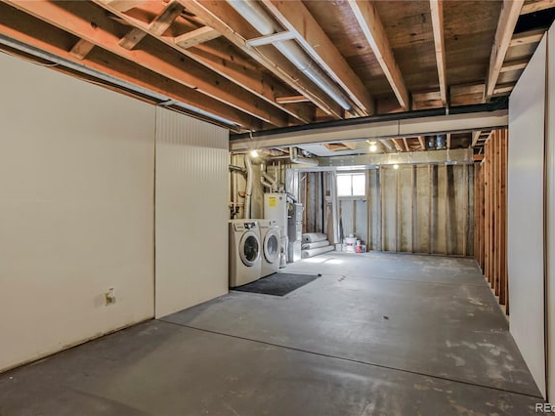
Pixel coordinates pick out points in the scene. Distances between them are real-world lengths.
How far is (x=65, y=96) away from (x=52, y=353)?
85.3 inches

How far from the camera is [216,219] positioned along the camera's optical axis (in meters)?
4.28

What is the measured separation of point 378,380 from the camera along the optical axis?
2181mm

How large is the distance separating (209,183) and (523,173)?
11.0 feet

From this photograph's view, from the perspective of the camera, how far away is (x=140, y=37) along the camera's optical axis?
2.30 metres

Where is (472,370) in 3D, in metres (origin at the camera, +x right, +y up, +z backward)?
(1.45, -1.21, -2.27)

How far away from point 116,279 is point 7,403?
1238 millimetres

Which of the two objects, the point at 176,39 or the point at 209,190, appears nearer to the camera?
the point at 176,39

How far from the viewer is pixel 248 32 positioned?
218 cm

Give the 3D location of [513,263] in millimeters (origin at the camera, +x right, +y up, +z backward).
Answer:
(2190, -512, -2816)

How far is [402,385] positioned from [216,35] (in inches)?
107

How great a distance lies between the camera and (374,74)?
10.4 feet

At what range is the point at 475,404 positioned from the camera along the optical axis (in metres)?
1.88

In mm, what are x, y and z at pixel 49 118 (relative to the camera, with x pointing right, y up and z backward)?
(-1868, 733, -2601)

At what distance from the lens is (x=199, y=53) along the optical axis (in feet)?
8.17

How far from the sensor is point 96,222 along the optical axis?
116 inches

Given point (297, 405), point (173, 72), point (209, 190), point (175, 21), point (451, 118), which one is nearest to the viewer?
point (297, 405)

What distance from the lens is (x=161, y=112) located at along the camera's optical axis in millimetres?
3545

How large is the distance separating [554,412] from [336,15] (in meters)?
2.86

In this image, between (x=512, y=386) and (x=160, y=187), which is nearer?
(x=512, y=386)

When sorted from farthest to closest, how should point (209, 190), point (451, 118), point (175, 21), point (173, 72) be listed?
point (209, 190) → point (451, 118) → point (173, 72) → point (175, 21)

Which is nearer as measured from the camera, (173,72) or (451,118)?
(173,72)

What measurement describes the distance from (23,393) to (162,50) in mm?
2736
